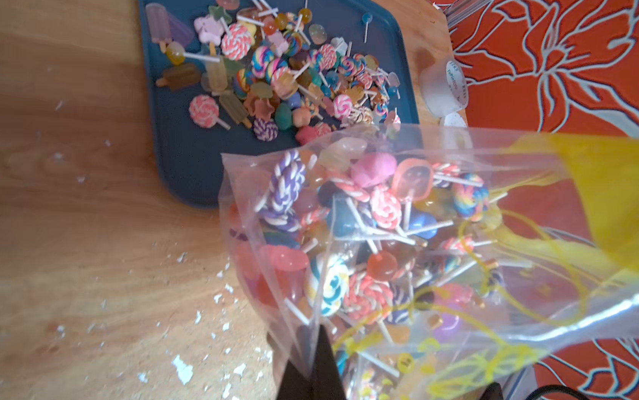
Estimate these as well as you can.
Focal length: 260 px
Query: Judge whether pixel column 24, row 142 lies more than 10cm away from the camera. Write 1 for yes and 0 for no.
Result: 1
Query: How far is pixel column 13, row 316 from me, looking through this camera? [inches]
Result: I'd estimate 5.4in.
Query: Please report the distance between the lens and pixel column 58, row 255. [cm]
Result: It's roughly 15.1cm from the lens.
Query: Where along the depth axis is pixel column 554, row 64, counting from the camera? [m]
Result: The camera is 0.547m from pixel column 554, row 64.
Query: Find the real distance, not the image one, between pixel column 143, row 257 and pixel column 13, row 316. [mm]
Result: approx 65mm
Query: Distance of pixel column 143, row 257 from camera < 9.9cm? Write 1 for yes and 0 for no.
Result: 0
